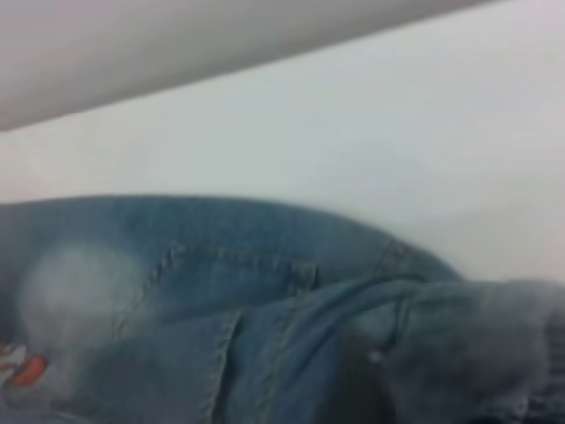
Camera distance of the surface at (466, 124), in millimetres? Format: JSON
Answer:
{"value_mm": 259}
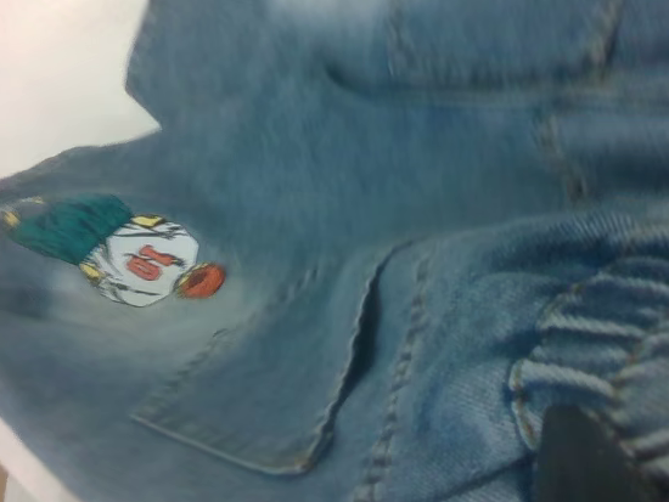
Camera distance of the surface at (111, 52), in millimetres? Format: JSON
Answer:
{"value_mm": 563}
